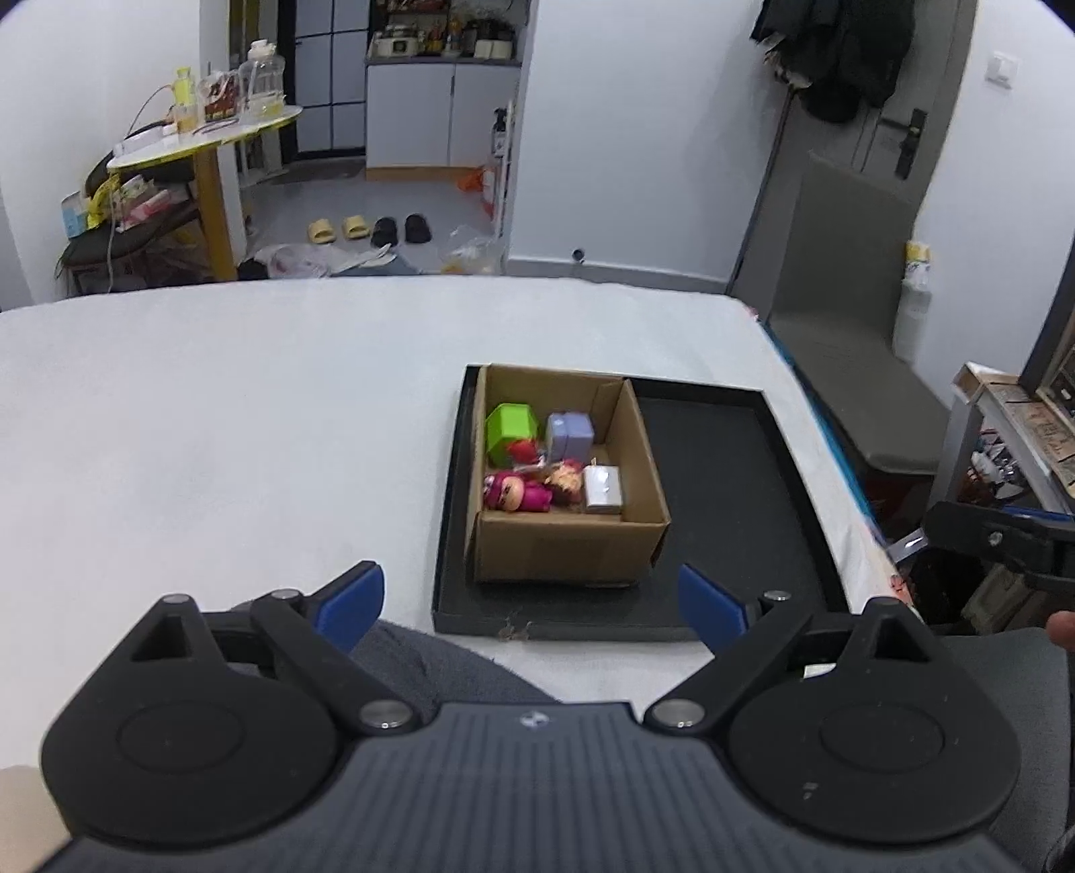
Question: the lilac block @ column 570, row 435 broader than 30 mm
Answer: Yes.

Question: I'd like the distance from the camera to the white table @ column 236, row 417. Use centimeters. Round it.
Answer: 53 cm.

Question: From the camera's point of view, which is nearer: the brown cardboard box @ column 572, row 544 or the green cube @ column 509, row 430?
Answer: The brown cardboard box.

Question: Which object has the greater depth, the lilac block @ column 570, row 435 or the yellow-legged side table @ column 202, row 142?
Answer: The yellow-legged side table.

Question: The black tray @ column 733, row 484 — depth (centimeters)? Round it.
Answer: 54 cm.

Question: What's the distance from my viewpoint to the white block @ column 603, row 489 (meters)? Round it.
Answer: 0.48 m.

